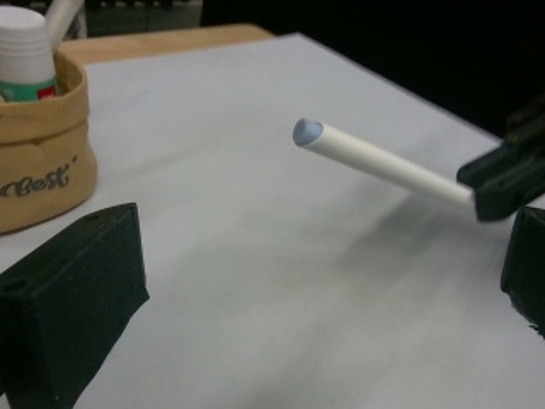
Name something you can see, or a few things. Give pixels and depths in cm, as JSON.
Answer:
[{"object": "white-capped tube", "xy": [16, 48], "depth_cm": 16.2}, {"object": "pouch", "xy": [12, 171], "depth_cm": 18.3}, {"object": "stick", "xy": [390, 164], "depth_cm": 16.3}]

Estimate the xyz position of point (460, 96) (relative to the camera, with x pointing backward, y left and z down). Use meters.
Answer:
(-0.997, -0.521, -0.299)

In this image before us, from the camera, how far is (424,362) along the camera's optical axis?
0.208m

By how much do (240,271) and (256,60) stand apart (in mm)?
335

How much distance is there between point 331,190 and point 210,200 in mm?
103

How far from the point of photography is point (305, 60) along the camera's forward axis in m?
0.516

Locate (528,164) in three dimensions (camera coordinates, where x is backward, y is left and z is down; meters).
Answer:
(-0.188, -0.135, -0.021)

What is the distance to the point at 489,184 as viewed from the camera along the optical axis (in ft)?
0.618

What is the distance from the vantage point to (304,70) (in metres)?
0.487

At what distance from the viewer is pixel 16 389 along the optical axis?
62 millimetres

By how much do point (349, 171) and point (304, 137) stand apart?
0.200 meters

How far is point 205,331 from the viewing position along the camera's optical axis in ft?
0.631

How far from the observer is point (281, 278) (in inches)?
9.01

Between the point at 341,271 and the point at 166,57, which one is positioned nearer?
the point at 341,271

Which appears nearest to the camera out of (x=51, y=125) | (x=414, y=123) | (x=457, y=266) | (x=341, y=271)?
(x=51, y=125)

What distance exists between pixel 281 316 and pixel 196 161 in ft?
0.476

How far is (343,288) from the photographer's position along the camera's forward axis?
234mm

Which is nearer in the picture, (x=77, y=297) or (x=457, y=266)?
(x=77, y=297)
